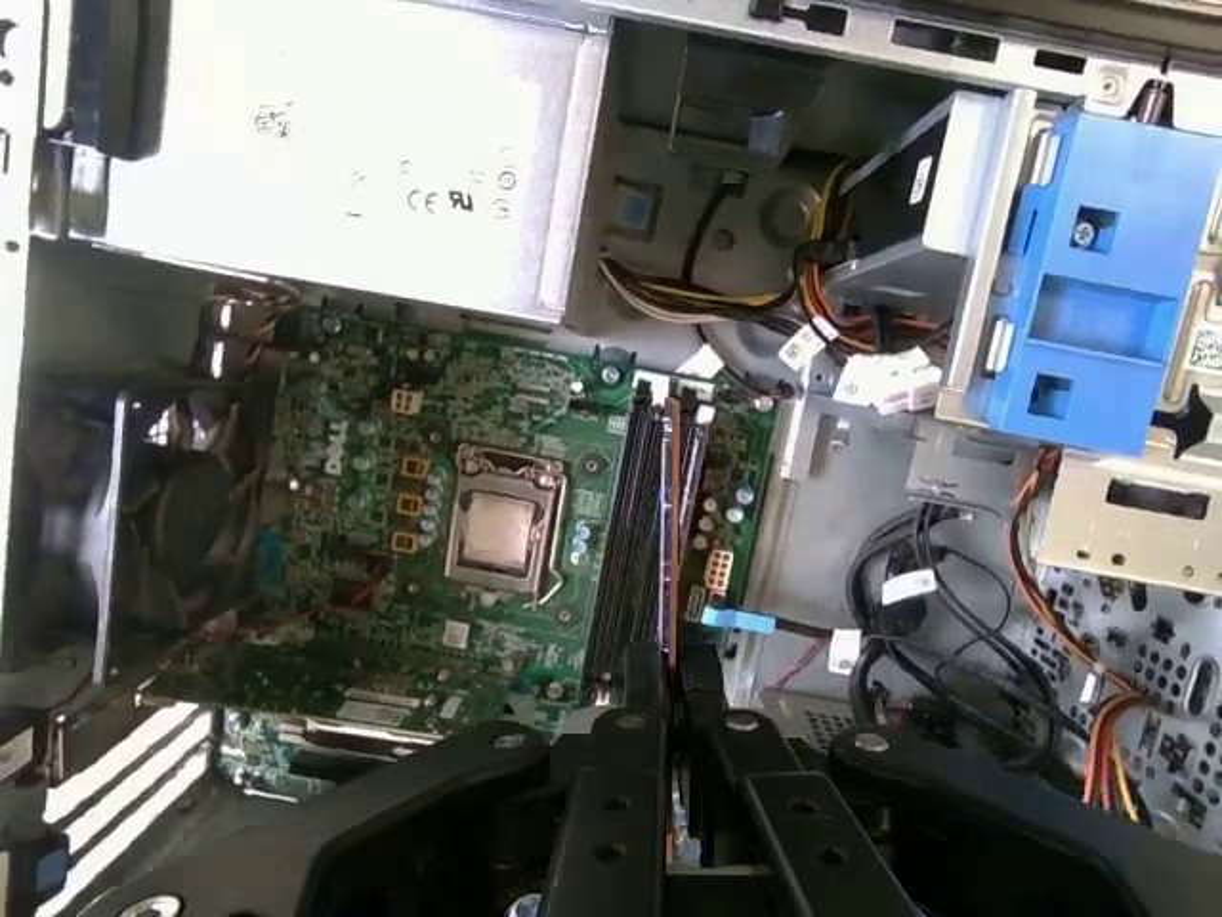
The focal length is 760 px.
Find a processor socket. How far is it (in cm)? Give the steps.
Position in the image: (510, 491)
Endpoints: (491, 589), (514, 454)
Apparent size = √((514 - 491)² + (589 - 454)²) = 137 px
Physical size ≈ 6.7 cm
Depth = focal length × physical size / apparent size = 760 × 6.7 / 137 = 37.2 cm
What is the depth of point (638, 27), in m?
0.200
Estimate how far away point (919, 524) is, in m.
0.354
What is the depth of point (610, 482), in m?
0.361
